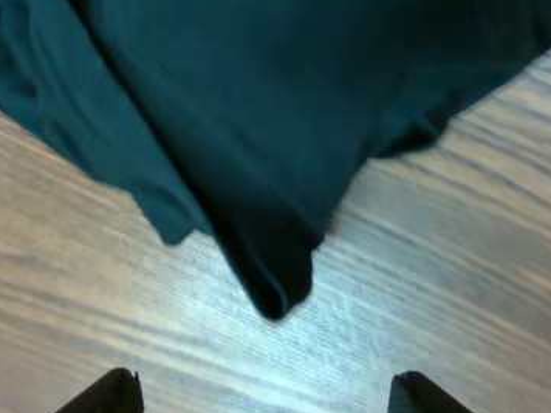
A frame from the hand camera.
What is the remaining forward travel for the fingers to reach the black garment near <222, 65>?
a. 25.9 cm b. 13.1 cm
b
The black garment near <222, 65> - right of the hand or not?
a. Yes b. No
b
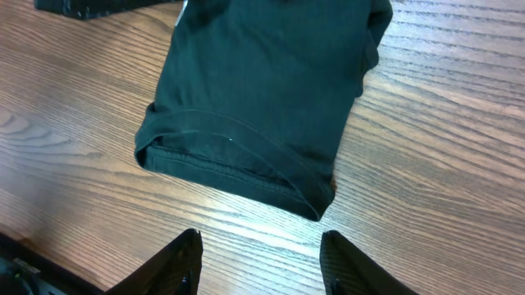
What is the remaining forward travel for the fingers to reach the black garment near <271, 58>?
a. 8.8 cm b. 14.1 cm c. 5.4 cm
b
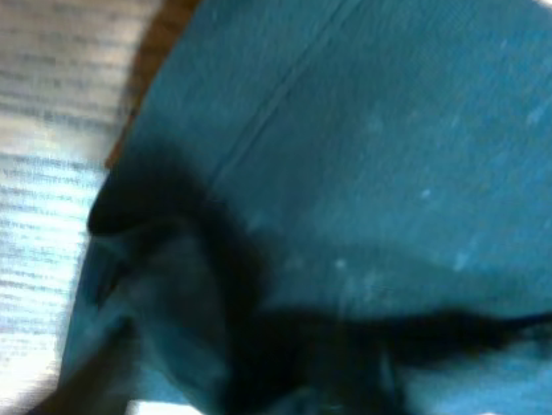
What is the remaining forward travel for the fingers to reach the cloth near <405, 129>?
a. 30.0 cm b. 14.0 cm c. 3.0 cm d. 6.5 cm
c
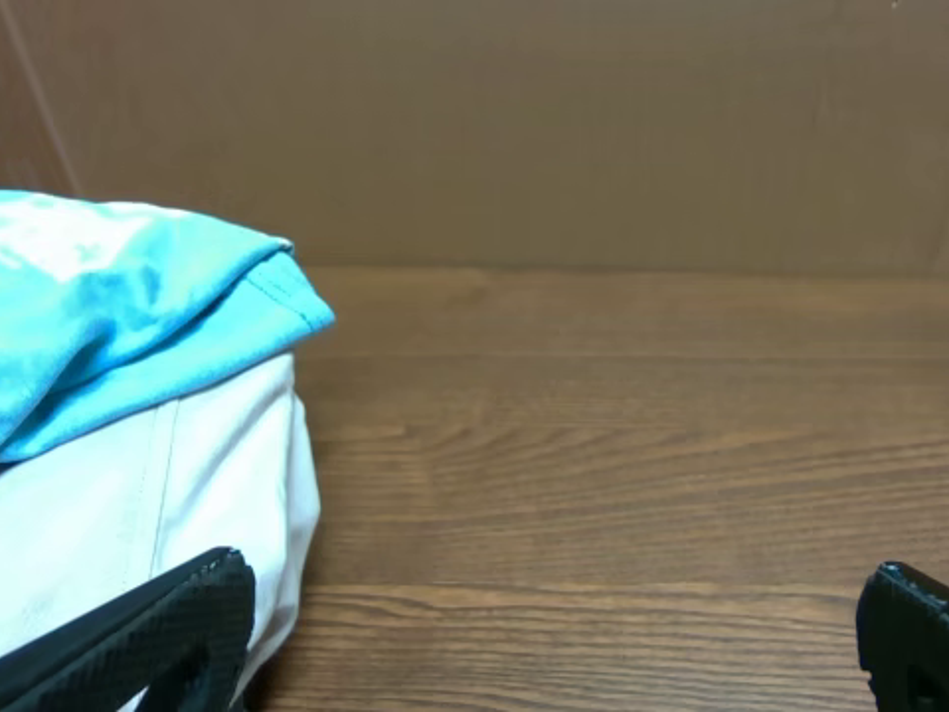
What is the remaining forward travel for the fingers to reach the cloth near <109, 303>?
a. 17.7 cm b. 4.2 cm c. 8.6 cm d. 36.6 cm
a
